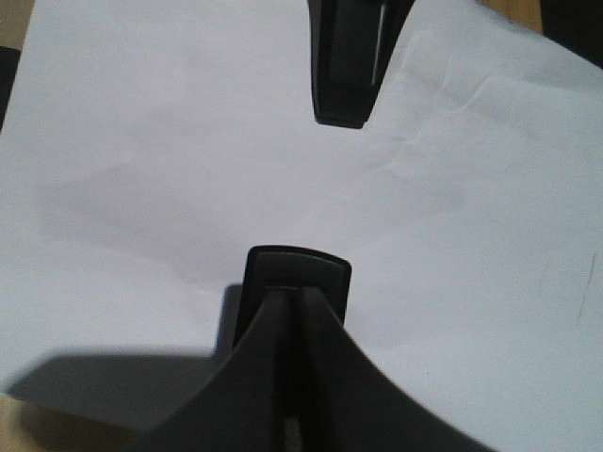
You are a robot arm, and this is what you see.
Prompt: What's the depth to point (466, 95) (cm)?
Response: About 27.6 centimeters from the camera.

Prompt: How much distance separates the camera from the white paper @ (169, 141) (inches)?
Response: Close to 9.7 inches.

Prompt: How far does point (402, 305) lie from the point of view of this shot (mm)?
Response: 225 millimeters, roughly.

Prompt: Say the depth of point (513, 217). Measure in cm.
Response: 24.8 centimeters, roughly.

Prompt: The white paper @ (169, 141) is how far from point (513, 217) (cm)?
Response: Close to 18.5 centimeters.

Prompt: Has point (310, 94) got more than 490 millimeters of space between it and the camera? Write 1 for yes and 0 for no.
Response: 0

